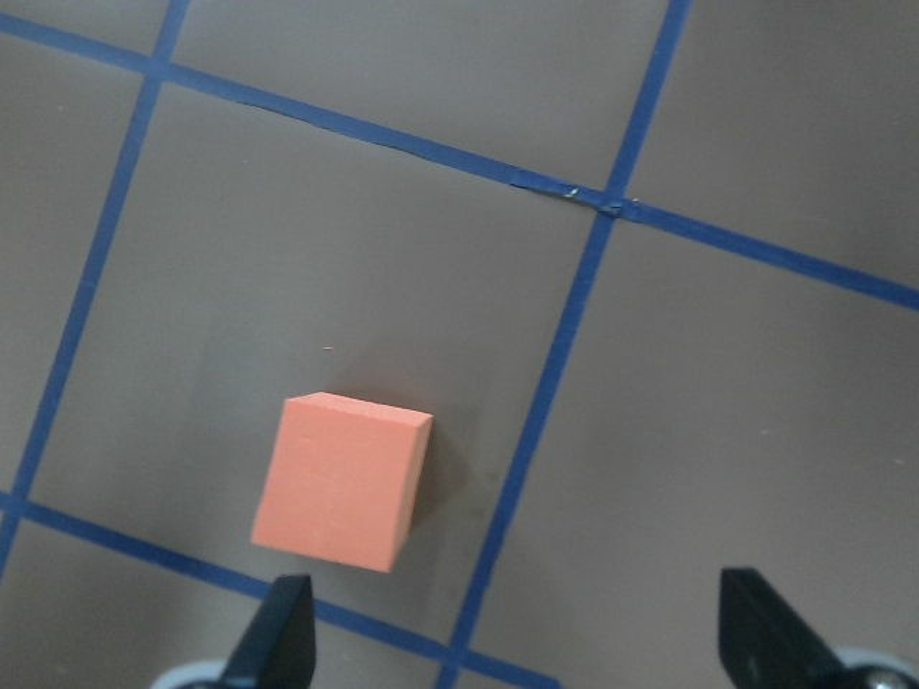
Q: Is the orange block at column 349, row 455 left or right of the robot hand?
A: left
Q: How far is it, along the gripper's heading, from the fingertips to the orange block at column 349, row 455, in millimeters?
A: 114 millimeters
